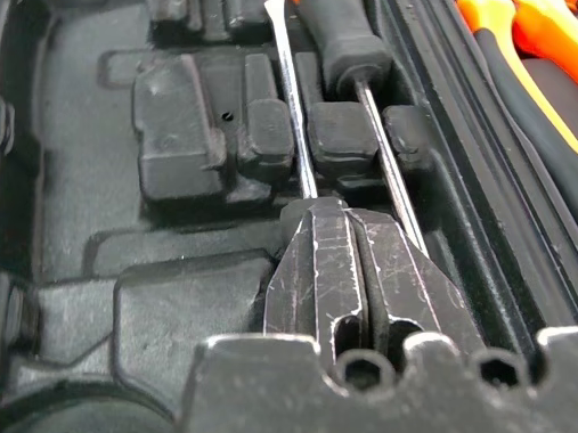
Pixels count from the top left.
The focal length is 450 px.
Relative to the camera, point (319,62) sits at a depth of 15 cm.
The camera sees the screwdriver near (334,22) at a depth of 15 cm.
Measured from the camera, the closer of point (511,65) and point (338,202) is point (338,202).
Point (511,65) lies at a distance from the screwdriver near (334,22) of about 6 cm.
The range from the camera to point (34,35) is 16 cm.
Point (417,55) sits 14 cm from the camera.
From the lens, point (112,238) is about 13 cm away.
